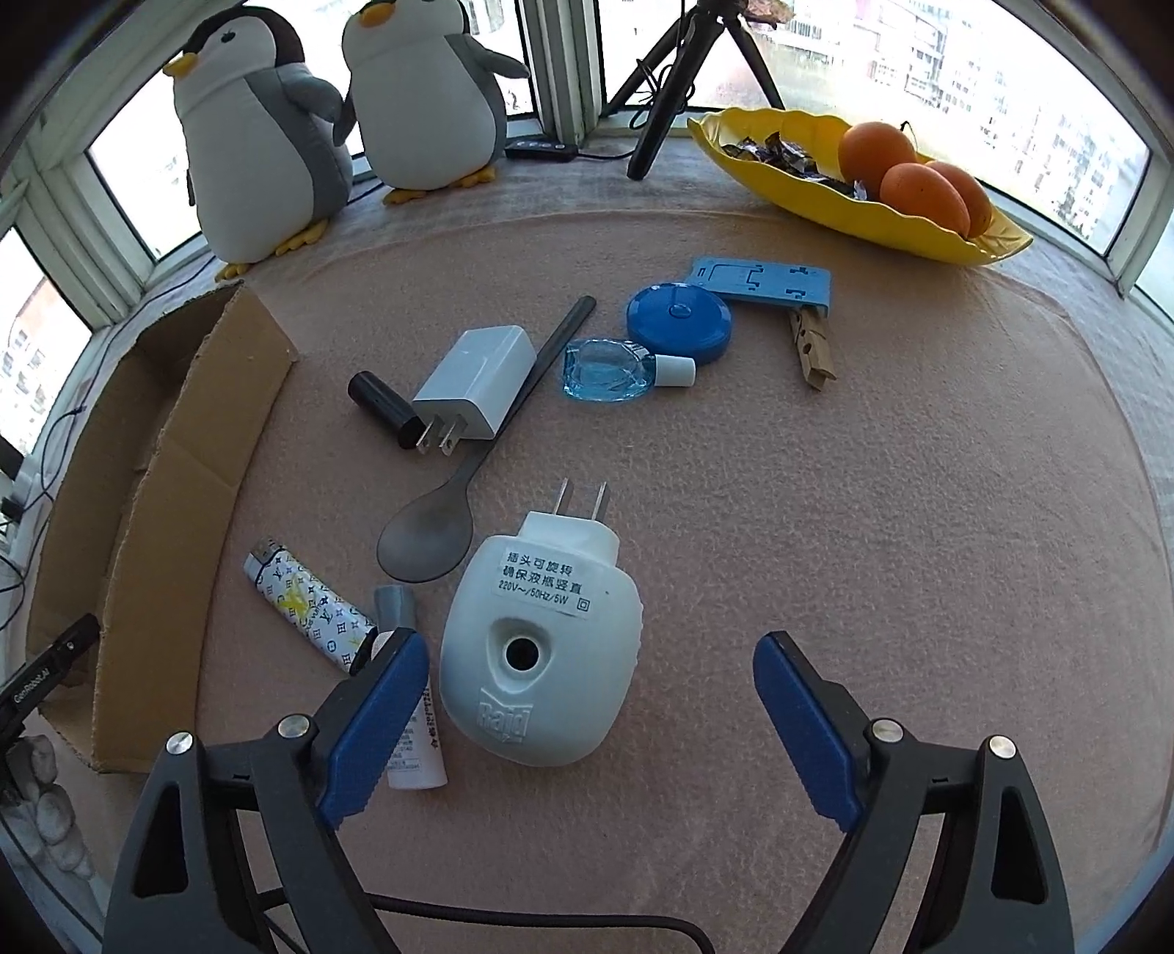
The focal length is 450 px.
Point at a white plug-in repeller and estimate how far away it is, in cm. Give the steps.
Position in the image: (540, 647)
Edge pixels: (457, 591), (639, 646)
Span in the image = √((639 - 457)² + (646 - 591)²) = 190 px
Physical span ≈ 4.9 cm
Distance from the camera = focal length · physical span / span in the image = 450 · 4.9 / 190 = 11.6 cm
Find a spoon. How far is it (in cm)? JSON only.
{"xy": [425, 541], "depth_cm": 16.9}
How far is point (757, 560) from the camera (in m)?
0.157
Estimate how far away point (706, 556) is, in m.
0.159
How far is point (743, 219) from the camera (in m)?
0.250
